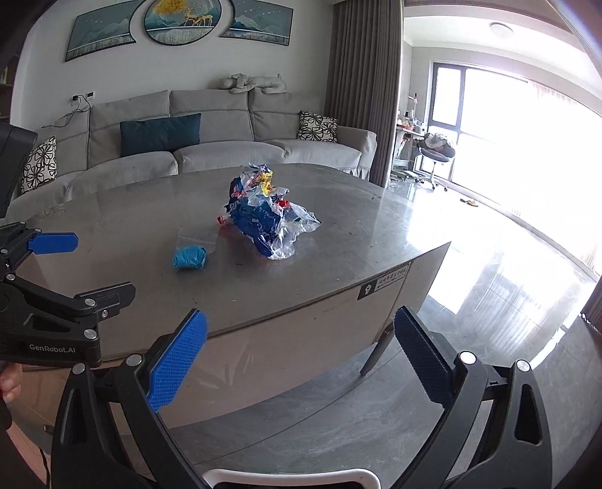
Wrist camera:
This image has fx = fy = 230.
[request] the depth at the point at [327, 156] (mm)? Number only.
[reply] 1695
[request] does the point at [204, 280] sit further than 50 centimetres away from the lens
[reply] No
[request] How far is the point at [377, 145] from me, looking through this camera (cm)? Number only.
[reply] 204.1
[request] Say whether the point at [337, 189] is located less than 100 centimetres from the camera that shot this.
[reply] Yes
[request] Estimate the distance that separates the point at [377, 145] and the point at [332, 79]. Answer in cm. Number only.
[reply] 107.2
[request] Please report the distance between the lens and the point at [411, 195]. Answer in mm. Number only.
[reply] 2297
